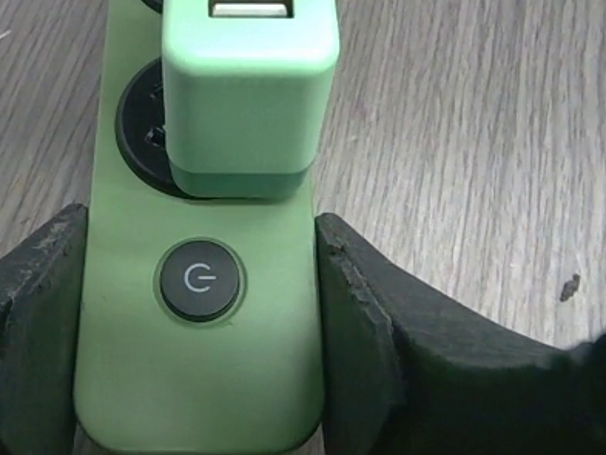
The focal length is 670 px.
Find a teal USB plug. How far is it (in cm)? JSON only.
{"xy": [249, 43], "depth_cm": 9.2}
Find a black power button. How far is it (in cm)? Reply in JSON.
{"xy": [198, 270], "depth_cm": 12.4}
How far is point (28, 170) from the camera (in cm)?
17.5
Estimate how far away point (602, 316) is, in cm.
15.4
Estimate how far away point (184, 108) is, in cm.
9.9
